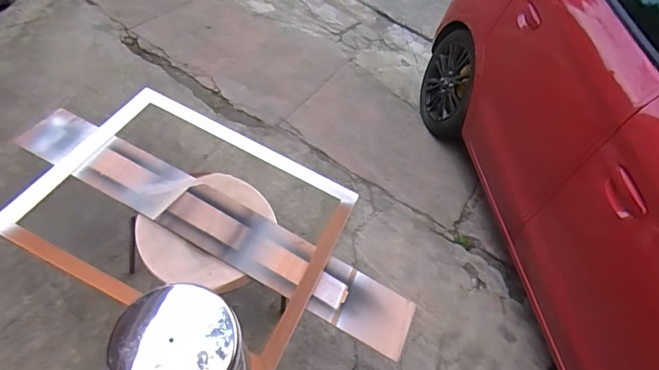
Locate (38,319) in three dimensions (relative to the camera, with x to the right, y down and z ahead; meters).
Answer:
(-0.936, 0.434, 1.331)

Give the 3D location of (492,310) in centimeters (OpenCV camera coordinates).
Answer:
(65.1, 50.5, 176.5)

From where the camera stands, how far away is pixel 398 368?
149.9 centimetres

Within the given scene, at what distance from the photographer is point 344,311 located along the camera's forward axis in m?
1.147

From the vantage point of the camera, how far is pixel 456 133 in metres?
2.292

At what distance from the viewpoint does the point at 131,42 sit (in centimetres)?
225.6

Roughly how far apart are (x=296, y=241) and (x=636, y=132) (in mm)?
1733

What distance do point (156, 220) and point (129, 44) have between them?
1512 millimetres

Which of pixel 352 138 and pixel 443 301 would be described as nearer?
pixel 443 301

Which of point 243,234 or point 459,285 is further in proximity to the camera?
point 459,285

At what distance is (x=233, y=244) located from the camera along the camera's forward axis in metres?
1.174

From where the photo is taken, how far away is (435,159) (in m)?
2.247

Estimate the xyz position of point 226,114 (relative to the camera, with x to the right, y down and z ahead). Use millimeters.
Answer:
(-514, -349, 2137)

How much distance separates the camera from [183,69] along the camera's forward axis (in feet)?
7.259

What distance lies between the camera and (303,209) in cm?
185.7

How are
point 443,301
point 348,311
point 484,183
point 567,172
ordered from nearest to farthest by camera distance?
point 348,311, point 443,301, point 567,172, point 484,183

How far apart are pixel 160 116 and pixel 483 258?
5.075 ft

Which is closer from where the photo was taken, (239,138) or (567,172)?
(239,138)

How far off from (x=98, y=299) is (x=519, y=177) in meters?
1.862

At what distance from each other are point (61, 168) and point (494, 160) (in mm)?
1856

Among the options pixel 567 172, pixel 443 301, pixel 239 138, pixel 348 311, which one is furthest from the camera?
pixel 567 172

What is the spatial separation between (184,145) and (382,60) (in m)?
1.480

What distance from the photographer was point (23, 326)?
131.7 cm
